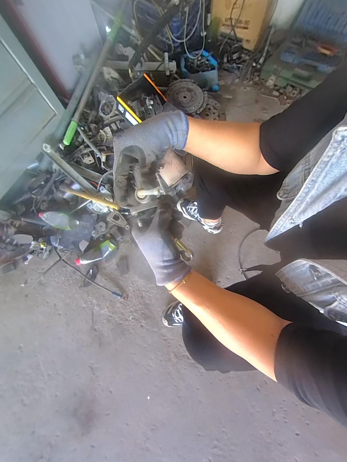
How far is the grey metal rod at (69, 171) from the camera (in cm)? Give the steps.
Opposite edges: (42, 145), (93, 194)
Actual span ~ 36.3 cm
Apparent span = sqrt((93 - 42)**2 + (194 - 145)**2) = 71 px
Focal length ~ 150 px
Depth = focal length * actual span / apparent span = 150 * 36.3 / 71 = 76.7 cm
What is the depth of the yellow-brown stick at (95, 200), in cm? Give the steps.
Opposite edges: (64, 188), (119, 207)
Actual span ~ 29.6 cm
Apparent span = sqrt((119 - 64)**2 + (207 - 188)**2) = 58 px
Depth = focal length * actual span / apparent span = 150 * 29.6 / 58 = 76.6 cm
